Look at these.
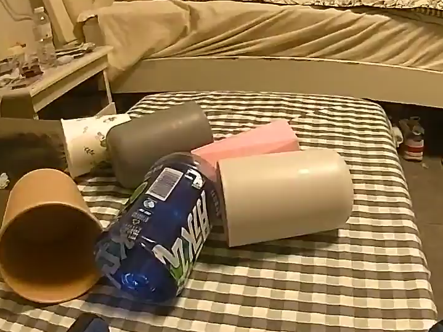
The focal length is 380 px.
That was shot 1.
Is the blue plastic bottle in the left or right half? left
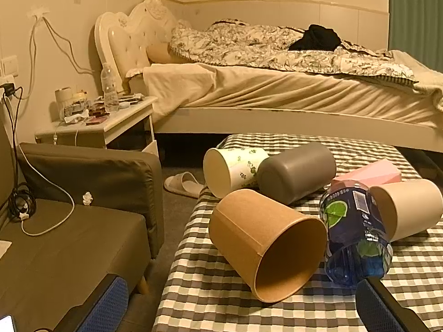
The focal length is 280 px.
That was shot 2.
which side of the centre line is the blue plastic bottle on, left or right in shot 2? right
